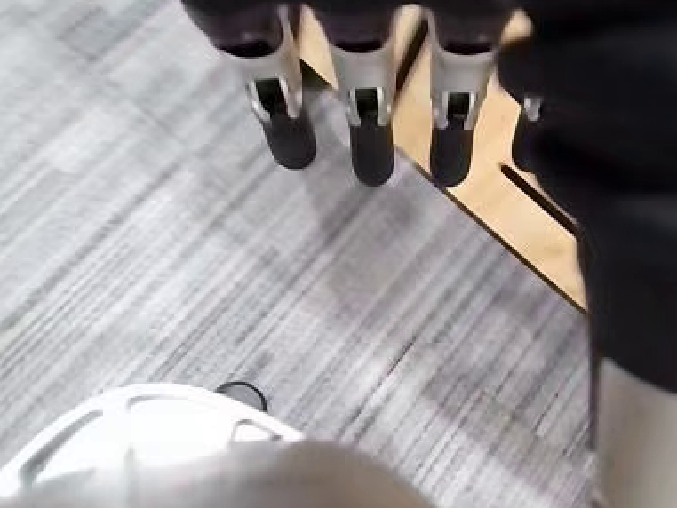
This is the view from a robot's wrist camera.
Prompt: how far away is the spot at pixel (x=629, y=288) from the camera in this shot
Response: About 6.0 cm.

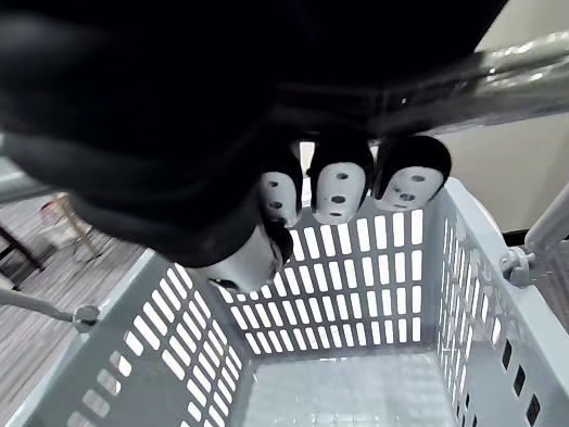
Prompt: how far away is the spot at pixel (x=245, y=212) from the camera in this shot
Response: About 7.5 cm.

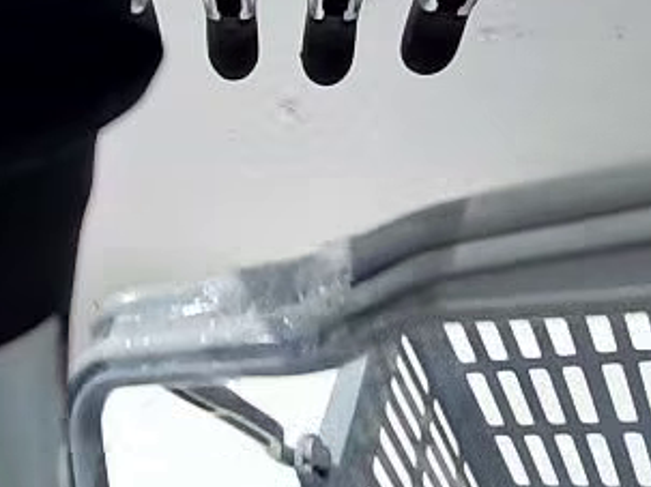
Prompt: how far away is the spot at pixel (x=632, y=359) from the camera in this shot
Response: About 28.4 cm.

